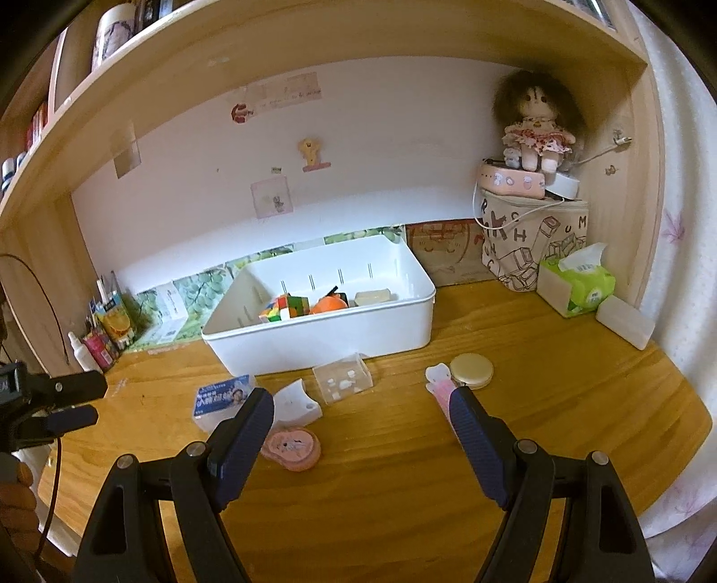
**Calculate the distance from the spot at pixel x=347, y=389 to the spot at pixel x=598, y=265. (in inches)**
Somewhere around 18.1 inches.

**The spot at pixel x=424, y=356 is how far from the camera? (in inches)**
Estimated at 13.9 inches.

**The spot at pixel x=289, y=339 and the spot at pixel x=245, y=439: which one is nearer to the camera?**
That would be the spot at pixel x=245, y=439.

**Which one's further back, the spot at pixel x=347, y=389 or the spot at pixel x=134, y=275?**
It's the spot at pixel x=134, y=275.

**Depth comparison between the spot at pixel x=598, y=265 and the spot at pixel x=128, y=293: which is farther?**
The spot at pixel x=128, y=293 is more distant.

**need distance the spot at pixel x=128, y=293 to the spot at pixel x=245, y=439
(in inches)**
Roughly 28.1 inches.

